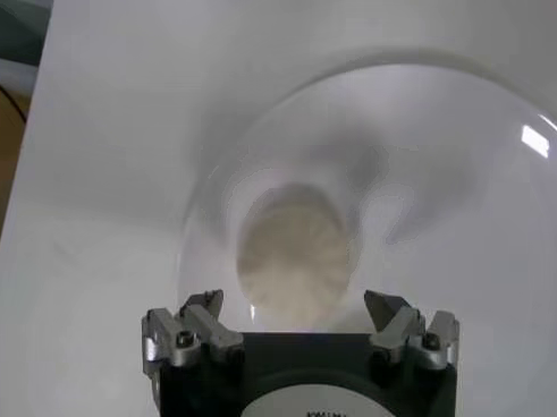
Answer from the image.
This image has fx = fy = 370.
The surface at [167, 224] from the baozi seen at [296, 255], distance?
Approx. 0.099 m
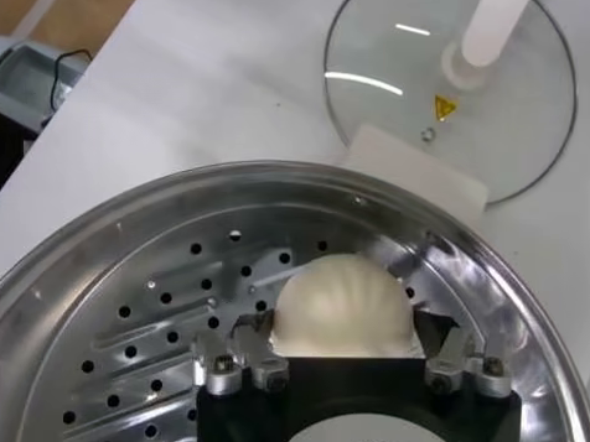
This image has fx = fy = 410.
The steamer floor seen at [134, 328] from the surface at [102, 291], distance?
Approx. 0.028 m
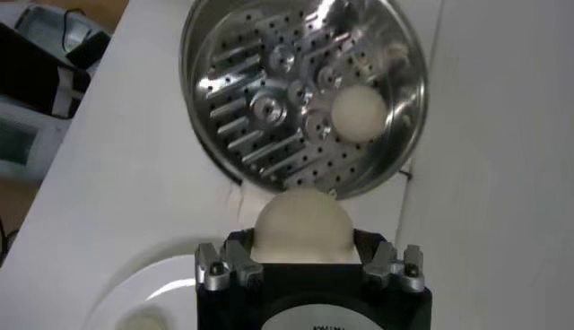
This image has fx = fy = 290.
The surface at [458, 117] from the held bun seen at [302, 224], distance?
Approx. 0.422 m
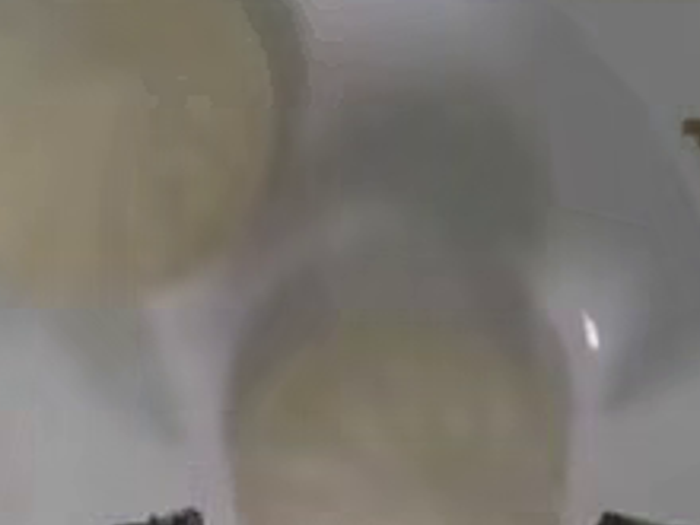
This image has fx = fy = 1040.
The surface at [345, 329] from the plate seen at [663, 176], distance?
Approx. 0.088 m
